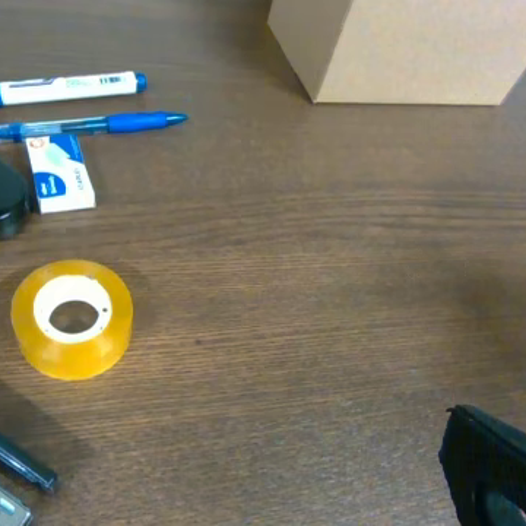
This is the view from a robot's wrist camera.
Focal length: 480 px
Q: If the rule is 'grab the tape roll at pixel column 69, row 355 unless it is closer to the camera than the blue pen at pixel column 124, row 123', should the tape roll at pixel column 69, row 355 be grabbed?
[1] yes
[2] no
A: [2] no
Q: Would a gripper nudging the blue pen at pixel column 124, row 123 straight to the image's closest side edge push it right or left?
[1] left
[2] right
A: [1] left
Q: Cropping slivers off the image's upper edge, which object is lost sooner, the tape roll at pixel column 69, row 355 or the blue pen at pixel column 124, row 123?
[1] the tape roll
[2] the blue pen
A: [2] the blue pen
